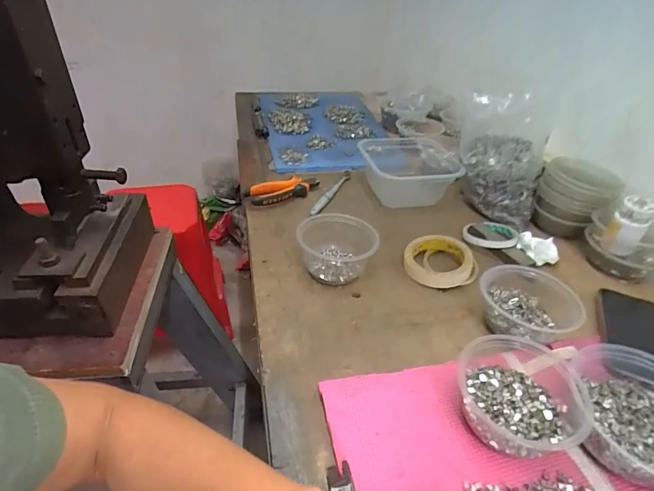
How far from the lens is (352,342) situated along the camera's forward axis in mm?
476

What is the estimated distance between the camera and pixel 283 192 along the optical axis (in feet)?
2.339

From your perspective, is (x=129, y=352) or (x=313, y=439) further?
(x=129, y=352)

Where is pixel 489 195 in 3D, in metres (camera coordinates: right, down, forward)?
(0.291, -0.089, 0.694)

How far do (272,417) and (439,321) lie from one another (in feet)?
0.797

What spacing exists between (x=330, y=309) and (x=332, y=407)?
0.484 ft

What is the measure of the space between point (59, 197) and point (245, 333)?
93.7cm

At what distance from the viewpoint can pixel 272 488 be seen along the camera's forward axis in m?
0.274

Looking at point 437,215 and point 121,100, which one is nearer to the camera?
point 437,215

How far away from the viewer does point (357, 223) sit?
1.911ft

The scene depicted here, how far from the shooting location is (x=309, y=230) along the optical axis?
59.4cm

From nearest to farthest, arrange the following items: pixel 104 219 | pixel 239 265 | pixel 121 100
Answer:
pixel 104 219 → pixel 121 100 → pixel 239 265

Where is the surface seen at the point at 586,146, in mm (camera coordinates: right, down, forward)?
(470, -179, 704)

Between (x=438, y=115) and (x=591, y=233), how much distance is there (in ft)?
1.818

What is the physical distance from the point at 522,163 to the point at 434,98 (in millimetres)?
441

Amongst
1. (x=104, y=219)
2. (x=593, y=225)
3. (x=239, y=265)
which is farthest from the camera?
(x=239, y=265)

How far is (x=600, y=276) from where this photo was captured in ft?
2.022

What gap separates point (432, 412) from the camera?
398mm

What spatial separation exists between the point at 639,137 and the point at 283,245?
627mm

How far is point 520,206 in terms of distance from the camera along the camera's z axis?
2.247 ft

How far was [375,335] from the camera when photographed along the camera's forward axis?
48.5 cm

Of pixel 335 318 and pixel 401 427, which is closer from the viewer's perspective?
pixel 401 427

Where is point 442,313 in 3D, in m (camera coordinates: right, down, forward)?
(0.155, 0.092, 0.519)
